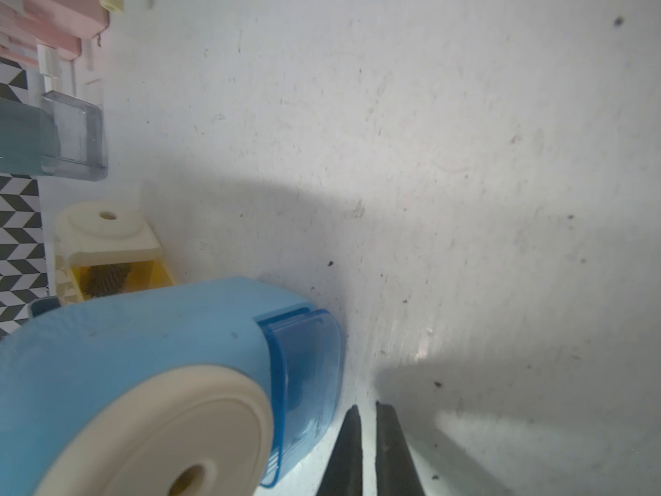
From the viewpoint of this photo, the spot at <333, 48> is 99 millimetres away.
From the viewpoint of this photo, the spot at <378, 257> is 94 millimetres away.
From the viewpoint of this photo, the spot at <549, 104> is 64 millimetres away.
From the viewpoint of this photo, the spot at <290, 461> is 94 millimetres away.
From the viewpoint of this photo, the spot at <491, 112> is 71 millimetres away.
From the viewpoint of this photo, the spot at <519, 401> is 73 millimetres away.
